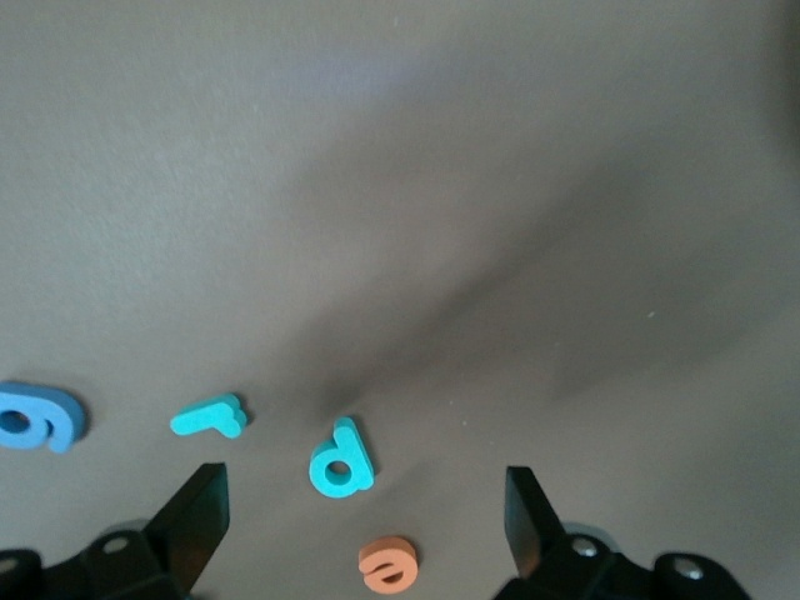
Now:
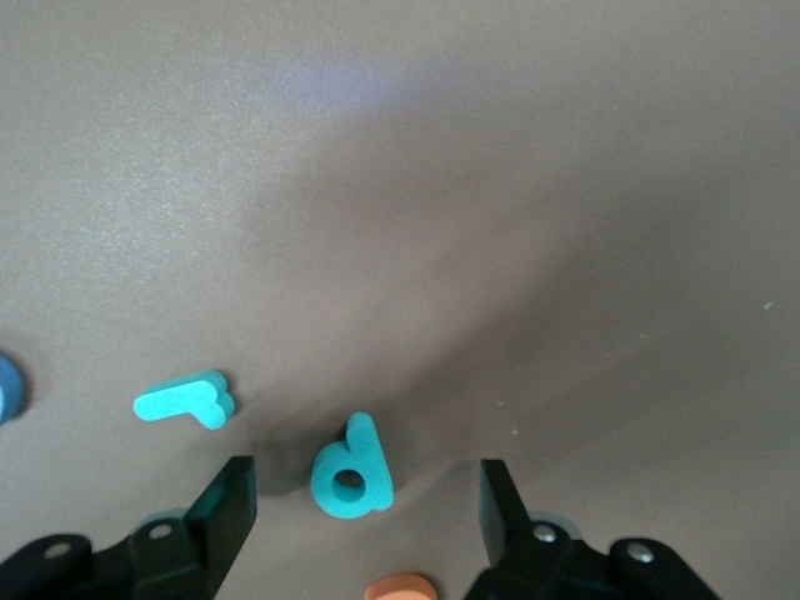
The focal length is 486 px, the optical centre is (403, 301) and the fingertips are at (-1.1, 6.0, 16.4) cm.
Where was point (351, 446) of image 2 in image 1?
[338, 443]
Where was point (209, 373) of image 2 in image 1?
[226, 395]
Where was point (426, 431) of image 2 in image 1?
[397, 428]
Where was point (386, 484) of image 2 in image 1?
[368, 470]
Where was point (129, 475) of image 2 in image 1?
[170, 476]
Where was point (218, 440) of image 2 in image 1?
[236, 445]
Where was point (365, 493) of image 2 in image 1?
[351, 477]
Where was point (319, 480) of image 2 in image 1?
[315, 469]
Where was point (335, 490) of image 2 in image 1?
[328, 476]
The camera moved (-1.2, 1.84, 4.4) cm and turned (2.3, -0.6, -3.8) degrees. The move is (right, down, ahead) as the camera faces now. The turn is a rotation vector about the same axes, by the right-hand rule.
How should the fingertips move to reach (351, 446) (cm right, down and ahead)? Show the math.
Same point in image 1: (338, 443)
Lens distortion: small
Without the rotation = (338, 443) rotated by (-2.3, 0.6, 3.8) degrees = (332, 460)
Parallax in x = 332 - 351 = -19 px
Pixels from centre = 332 - 403 = -71 px
Depth = (focal length * move right - pixels from centre * move ahead) / parallax = (486 * (-1.2) - (-71) * 4.4) / (-19) = (-583.2 - (-312.4)) / (-19) = -270.8 / (-19) = 14.3 cm
Right of the camera = (x - centre x) * depth / focal length = (351 - 403) * 14.3 / 486 = -1.5 cm
Down from the camera = (y - centre y) * depth / focal length = (446 - 301) * 14.3 / 486 = 4.3 cm
From the fingertips = (right, down, depth) - fingertips = (-1.5, 4.3, 14.3) - (-1.1, 6.0, 16.4) = (-0.4, -1.7, -2.1) cm
Would the fingertips close on that exact spot? no
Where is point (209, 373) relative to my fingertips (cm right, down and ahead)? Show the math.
Same point in image 1: (226, 395)
Lens distortion: small
Without the rotation = (226, 395) rotated by (-2.3, 0.6, 3.8) degrees = (224, 403)
Parallax in y = 403 - 373 = 30 px
Pixels from centre = 403 - 301 = 102 px
Depth = (focal length * move down - pixels from centre * move ahead) / parallax = (486 * 1.84 - 102 * 4.4) / 30 = (894.24 - 448.8) / 30 = 445.44 / 30 = 14.8 cm
Right of the camera = (x - centre x) * depth / focal length = (209 - 403) * 14.8 / 486 = -5.9 cm
Down from the camera = (y - centre y) * depth / focal length = (373 - 301) * 14.8 / 486 = 2.2 cm
From the fingertips = (right, down, depth) - fingertips = (-5.9, 2.2, 14.8) - (-1.1, 6.0, 16.4) = (-4.8, -3.8, -1.6) cm
Would the fingertips close on that exact spot? no
